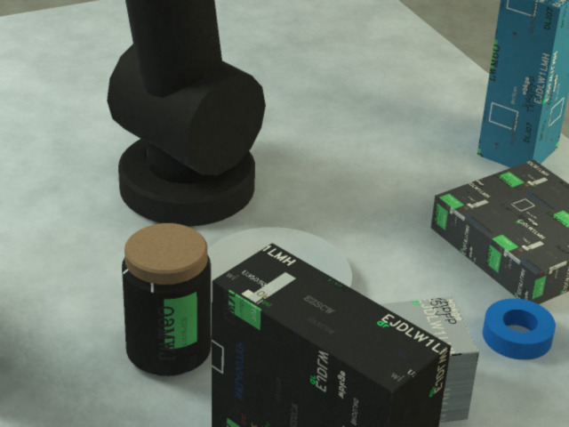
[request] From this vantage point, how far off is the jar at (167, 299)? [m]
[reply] 1.00
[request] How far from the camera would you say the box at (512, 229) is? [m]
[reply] 1.18
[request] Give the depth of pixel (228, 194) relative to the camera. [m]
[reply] 1.23
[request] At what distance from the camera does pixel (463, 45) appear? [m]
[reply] 2.96
